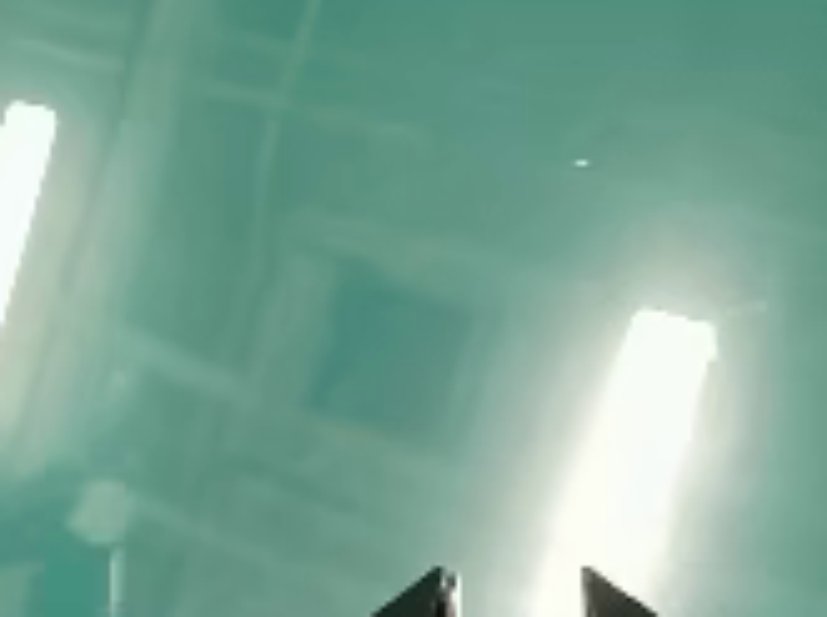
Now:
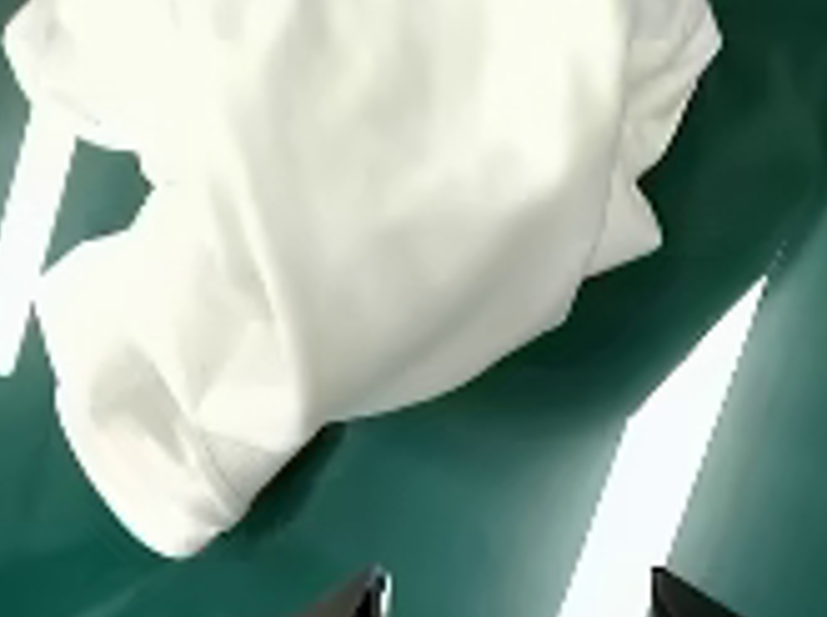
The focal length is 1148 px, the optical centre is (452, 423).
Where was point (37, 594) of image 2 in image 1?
out of view
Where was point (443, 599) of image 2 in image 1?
out of view
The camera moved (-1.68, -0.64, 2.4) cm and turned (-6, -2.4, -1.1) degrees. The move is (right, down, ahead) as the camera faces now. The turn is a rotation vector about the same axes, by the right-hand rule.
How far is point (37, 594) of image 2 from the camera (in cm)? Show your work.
In image 1: out of view, so can't triangulate
Estimated depth ≈ 44.0 cm
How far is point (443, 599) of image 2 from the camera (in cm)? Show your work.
In image 1: out of view, so can't triangulate
Estimated depth ≈ 35.3 cm
